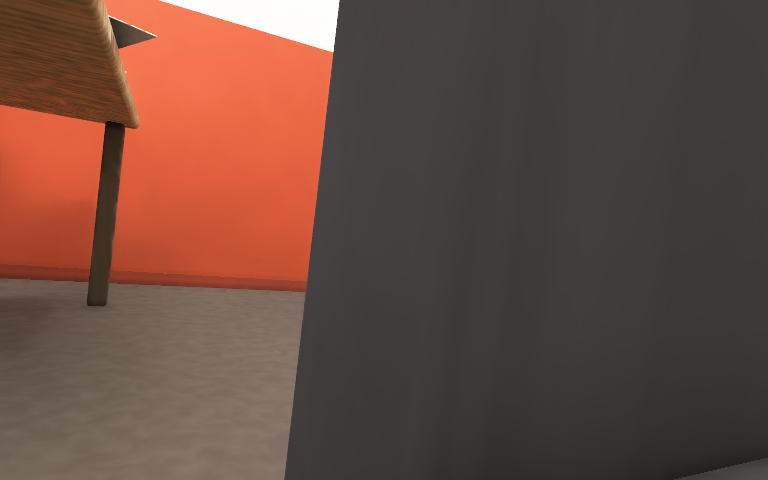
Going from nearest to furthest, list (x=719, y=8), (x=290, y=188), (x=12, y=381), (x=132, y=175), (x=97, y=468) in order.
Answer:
(x=719, y=8) → (x=97, y=468) → (x=12, y=381) → (x=132, y=175) → (x=290, y=188)

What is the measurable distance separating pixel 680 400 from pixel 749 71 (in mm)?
109

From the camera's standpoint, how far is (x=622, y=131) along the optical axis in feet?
0.431

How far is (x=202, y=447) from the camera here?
75.2 cm

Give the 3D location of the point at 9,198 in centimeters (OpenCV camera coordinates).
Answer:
(-160.6, -17.8, 192.3)

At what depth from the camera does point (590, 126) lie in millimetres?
132

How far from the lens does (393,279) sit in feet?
0.576

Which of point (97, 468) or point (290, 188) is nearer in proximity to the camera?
point (97, 468)

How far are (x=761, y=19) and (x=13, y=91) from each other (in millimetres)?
1695

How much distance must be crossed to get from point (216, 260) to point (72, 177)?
2.376ft

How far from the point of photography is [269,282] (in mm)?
2433

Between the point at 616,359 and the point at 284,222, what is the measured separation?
239.8 cm

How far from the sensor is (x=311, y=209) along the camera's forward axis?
251.0cm

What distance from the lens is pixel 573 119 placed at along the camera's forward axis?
0.133m

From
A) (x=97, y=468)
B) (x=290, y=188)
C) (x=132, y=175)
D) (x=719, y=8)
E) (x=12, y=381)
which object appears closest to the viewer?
(x=719, y=8)

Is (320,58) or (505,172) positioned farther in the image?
(320,58)

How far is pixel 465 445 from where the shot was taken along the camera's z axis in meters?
0.142

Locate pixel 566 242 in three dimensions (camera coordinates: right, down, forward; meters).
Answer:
(0.054, 0.001, 0.133)

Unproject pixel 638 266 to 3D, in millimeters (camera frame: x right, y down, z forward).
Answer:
(76, 8, 134)

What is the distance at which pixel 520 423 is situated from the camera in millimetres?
137

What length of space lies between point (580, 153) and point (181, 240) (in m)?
2.353

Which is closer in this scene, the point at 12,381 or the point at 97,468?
the point at 97,468

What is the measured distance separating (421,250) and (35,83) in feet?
4.666
